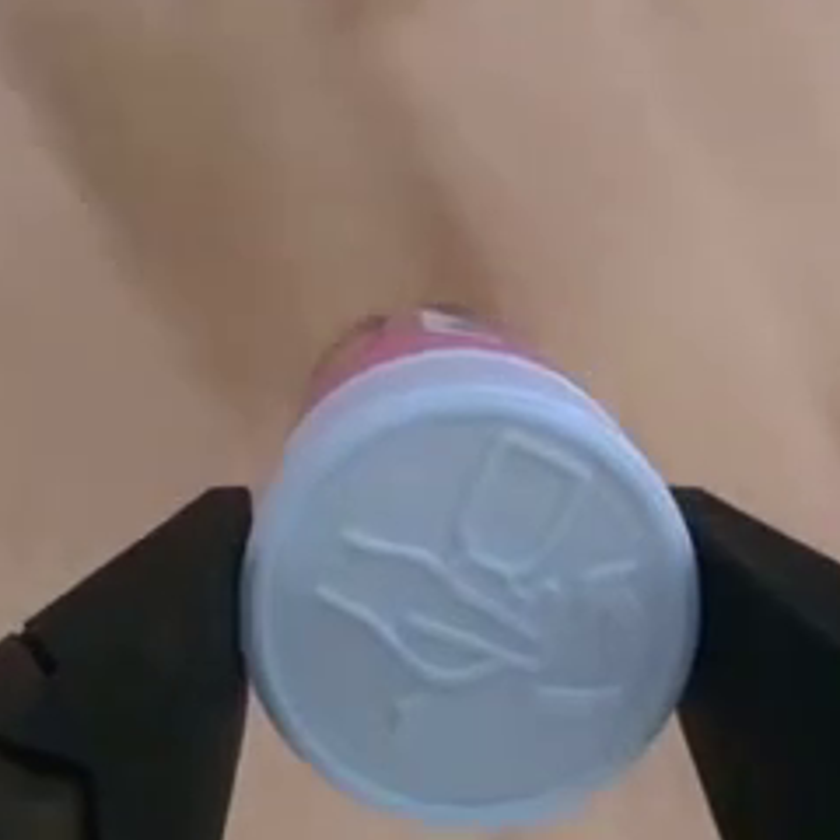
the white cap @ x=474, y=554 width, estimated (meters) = 0.038
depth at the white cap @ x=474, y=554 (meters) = 0.092
